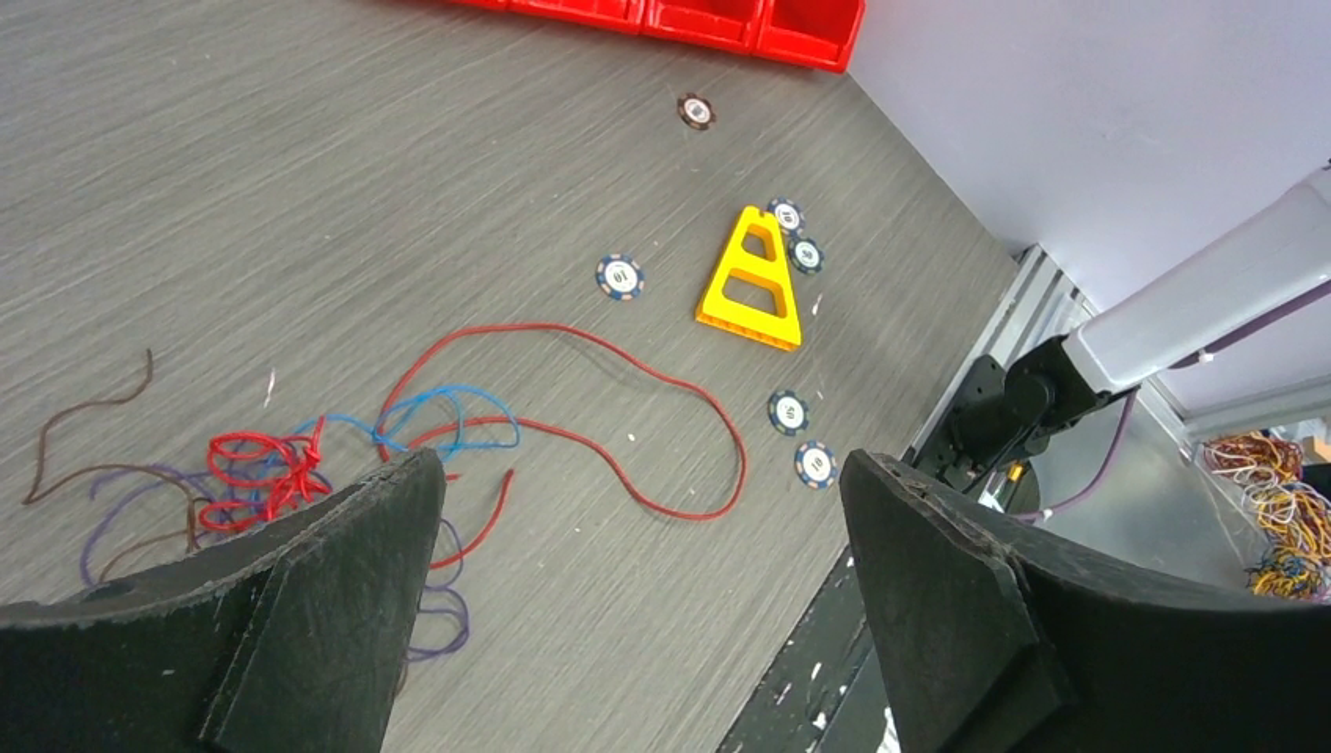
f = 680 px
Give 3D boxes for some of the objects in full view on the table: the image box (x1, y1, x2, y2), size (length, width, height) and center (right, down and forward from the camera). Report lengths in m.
yellow plastic triangle: [695, 207, 802, 351]; [0.124, 0.092, 0.016]; [0.077, -0.089, 0.601] m

